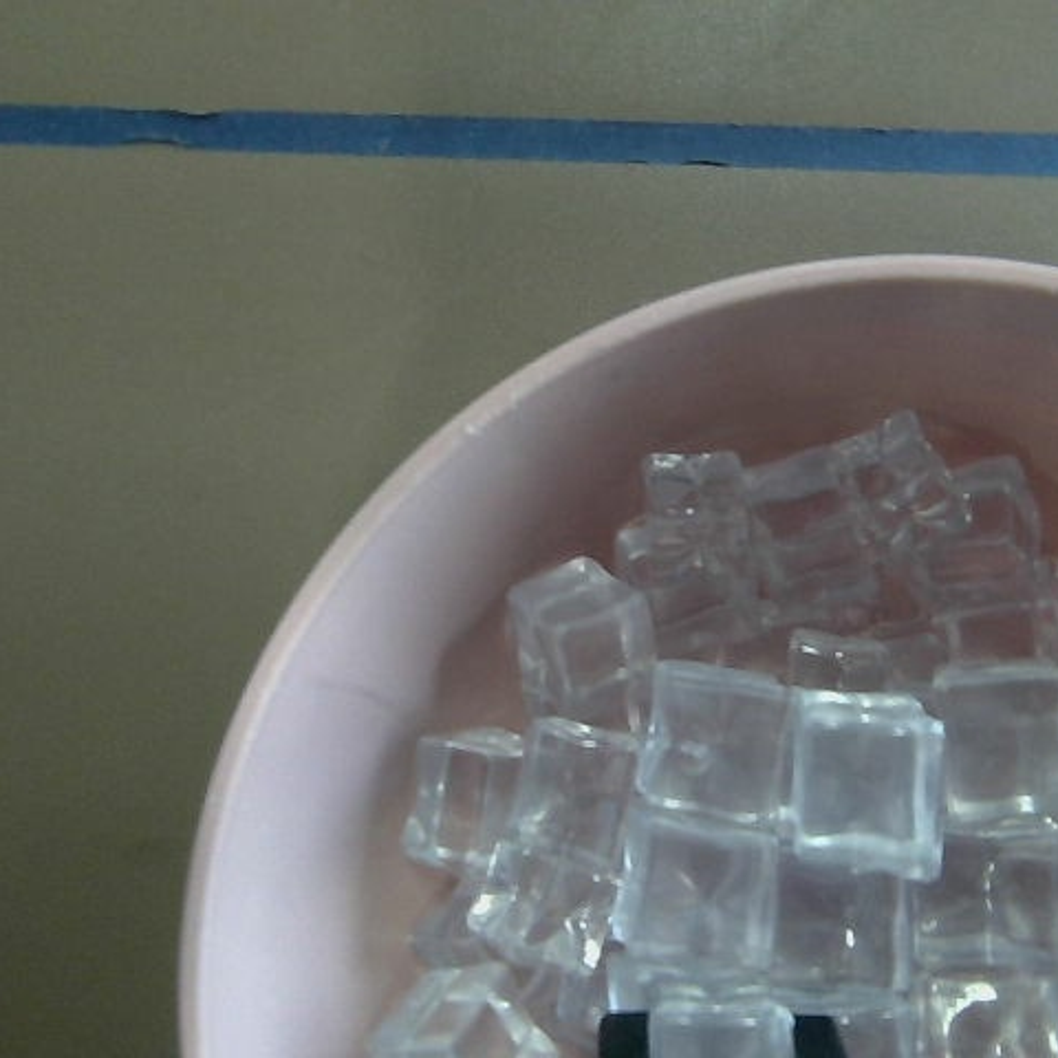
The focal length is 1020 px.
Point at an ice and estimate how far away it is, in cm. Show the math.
Position in the image: (865, 776)
Edge pixels: (864, 870), (869, 696)
Span in the image = sqrt((869 - 864)**2 + (870 - 696)**2) = 174 px
Physical span ~ 2.9 cm
Distance = focal length * physical span / span in the image = 1020 * 2.9 / 174 = 17.0 cm
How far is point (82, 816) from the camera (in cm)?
24.0
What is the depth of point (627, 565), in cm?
19.3
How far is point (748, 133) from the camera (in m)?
0.241
